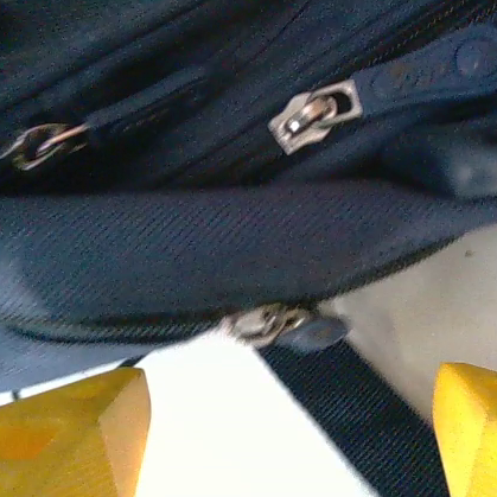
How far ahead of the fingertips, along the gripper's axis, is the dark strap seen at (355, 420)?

0.025 m

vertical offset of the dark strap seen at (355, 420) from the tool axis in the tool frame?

0.039 m down

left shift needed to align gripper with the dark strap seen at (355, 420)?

no

